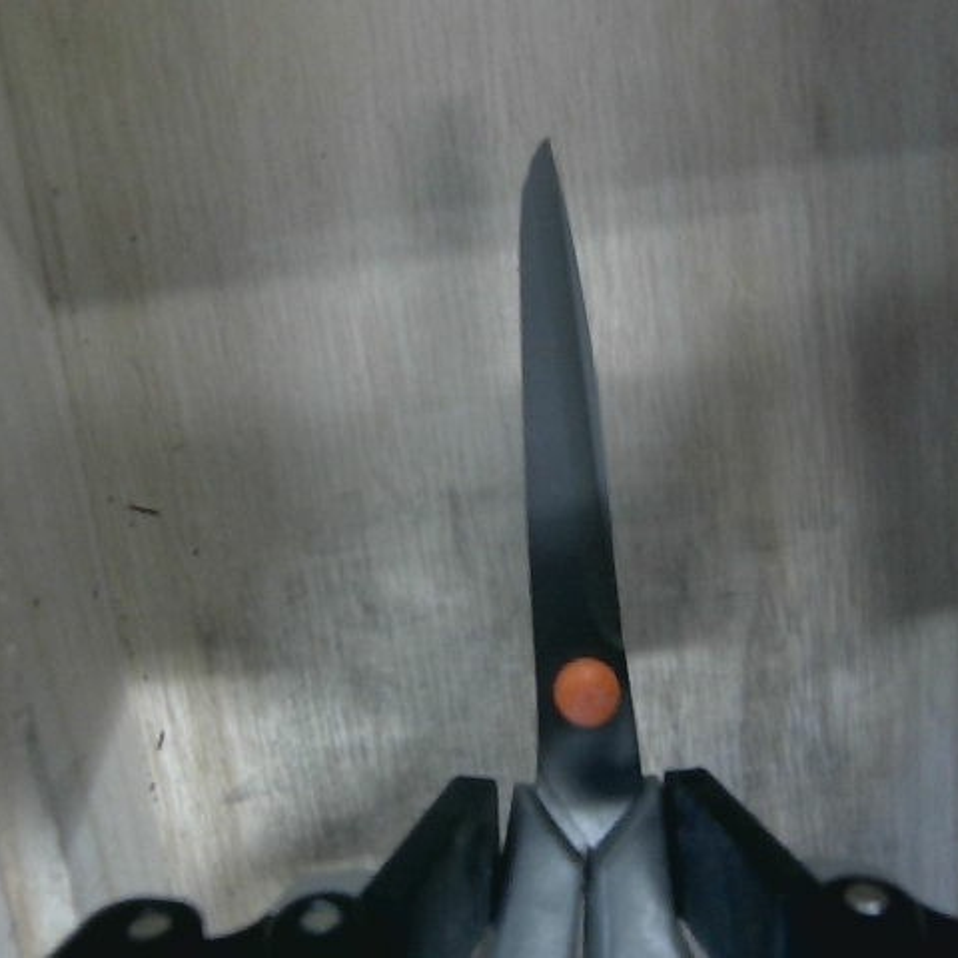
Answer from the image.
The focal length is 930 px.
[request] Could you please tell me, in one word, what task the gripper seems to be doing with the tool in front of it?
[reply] Grasping
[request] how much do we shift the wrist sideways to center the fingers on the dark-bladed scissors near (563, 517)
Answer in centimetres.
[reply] left 0.3cm
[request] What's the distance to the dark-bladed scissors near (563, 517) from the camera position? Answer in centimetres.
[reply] about 13.6cm
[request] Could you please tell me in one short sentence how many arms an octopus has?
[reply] An octopus has eight arms.
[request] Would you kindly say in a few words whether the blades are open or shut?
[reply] They are shut
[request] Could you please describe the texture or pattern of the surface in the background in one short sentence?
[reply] It has a pale, streaky wood-grain pattern with a few small dark specks.
